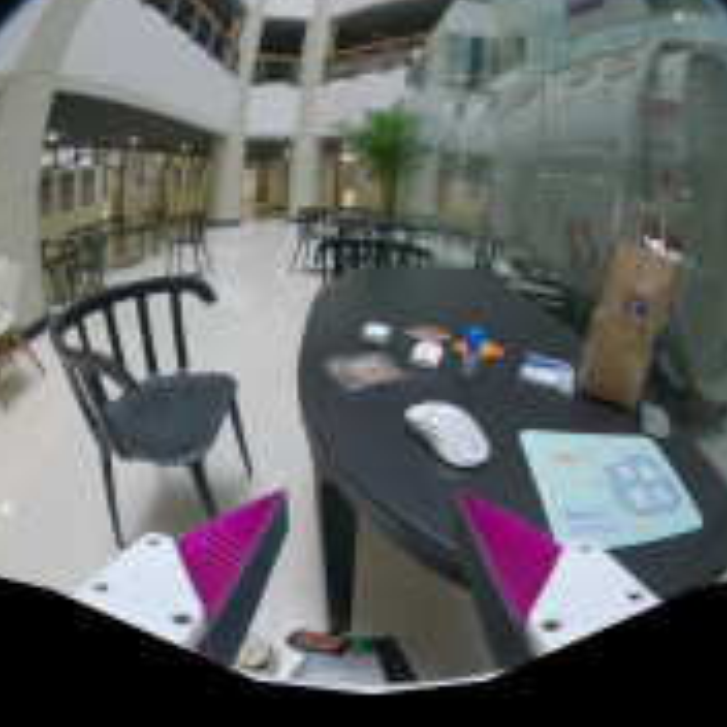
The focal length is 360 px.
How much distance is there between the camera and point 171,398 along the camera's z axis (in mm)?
982

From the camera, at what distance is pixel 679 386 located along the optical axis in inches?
59.67

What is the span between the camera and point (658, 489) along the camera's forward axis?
1.133ft

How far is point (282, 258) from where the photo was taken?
5.148 metres

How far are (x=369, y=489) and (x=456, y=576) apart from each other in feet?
0.427

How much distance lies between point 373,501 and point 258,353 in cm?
223.0

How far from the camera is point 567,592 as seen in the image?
71 mm

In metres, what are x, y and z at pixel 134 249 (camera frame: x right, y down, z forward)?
(-4.269, -2.110, 5.479)

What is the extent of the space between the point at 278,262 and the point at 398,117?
8.467 feet

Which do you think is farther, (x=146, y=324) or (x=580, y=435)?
(x=146, y=324)

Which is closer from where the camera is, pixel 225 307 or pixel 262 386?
pixel 262 386

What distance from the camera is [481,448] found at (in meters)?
0.415

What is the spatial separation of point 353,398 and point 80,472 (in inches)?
62.83

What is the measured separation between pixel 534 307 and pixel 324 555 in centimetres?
96.8

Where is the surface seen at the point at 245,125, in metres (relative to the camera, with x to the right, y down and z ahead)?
(-2.576, -5.129, 6.261)

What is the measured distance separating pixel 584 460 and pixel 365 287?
834 millimetres

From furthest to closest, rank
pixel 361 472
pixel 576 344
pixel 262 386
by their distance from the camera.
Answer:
pixel 262 386 > pixel 576 344 > pixel 361 472

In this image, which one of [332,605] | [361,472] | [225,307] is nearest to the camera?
[361,472]

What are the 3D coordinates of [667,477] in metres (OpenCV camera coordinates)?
(0.445, 0.167, 0.365)

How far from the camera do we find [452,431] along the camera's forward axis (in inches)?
16.65

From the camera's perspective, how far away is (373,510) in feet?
1.188

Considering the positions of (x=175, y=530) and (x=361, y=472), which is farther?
(x=175, y=530)

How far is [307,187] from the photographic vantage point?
22.872 ft
